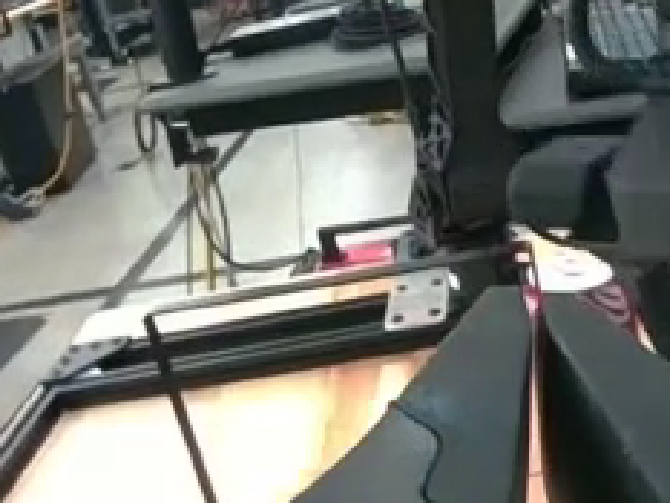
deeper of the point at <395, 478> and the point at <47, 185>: the point at <47, 185>
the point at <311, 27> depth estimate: 1.29 m
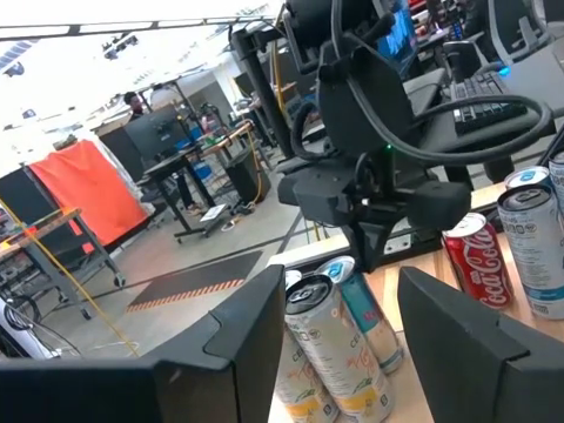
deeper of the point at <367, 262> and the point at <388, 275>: the point at <388, 275>
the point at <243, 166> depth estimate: 4.58 m
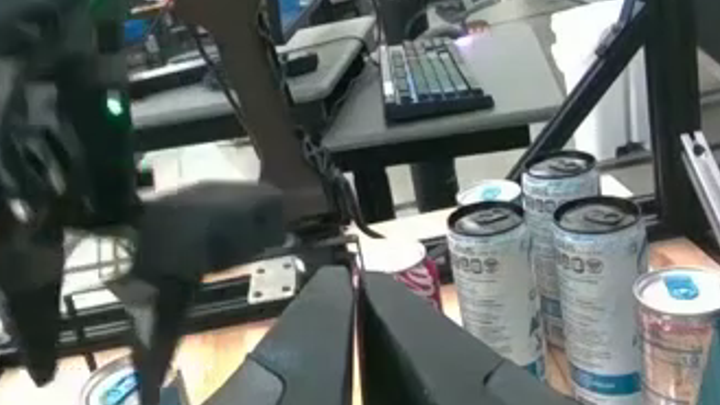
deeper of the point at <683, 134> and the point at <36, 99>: the point at <683, 134>
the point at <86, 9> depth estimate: 0.27 m
